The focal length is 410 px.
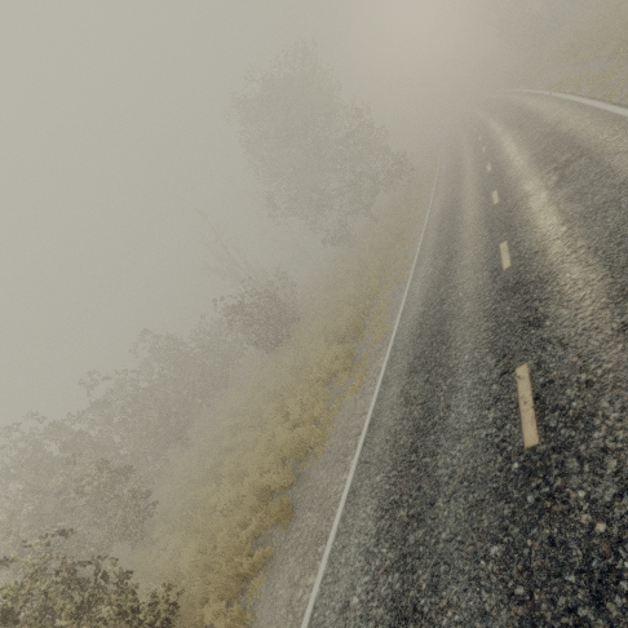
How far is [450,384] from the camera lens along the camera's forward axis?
268 inches

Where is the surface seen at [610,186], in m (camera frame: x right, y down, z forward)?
(5.69, -2.43, 7.64)

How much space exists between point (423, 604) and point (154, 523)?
14.5m

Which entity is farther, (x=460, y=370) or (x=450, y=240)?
(x=450, y=240)

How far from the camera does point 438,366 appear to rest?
7.64 m

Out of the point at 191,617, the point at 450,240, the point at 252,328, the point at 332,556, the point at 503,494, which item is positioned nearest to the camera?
the point at 503,494

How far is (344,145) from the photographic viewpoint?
3044 centimetres

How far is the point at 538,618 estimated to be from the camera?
3.05m

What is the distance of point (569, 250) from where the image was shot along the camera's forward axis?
23.0 ft

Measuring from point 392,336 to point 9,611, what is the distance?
9.25m

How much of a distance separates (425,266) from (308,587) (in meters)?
10.3

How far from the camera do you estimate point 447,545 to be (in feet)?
14.2

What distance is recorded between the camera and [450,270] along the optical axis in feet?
37.0

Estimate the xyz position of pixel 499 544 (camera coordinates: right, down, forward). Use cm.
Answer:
(184, 228, 382)

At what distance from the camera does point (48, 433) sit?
19539 mm

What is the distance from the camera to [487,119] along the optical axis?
29.5 metres

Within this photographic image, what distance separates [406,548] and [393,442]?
2.25 m

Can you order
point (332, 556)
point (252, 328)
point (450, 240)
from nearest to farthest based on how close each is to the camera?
point (332, 556) → point (450, 240) → point (252, 328)

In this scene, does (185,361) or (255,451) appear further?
(185,361)

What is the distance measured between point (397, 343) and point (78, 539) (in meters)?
14.9

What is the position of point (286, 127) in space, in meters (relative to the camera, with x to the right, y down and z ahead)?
(-1.77, -12.81, 29.67)

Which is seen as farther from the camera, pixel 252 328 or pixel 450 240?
pixel 252 328
